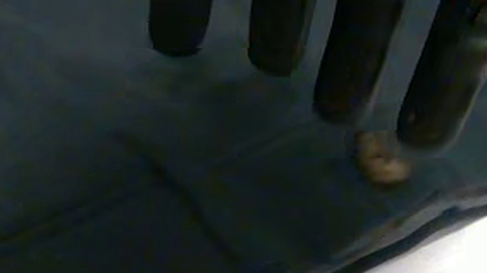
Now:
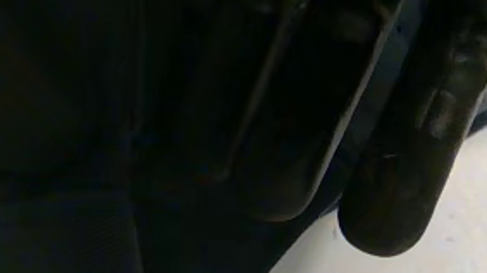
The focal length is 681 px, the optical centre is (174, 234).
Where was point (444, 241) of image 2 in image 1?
out of view
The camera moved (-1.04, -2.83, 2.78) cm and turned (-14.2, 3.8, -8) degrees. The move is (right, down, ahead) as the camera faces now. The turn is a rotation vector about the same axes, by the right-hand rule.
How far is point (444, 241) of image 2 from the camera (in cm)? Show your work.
In image 1: out of view, so can't triangulate
Depth by eye ≈ 17.3 cm
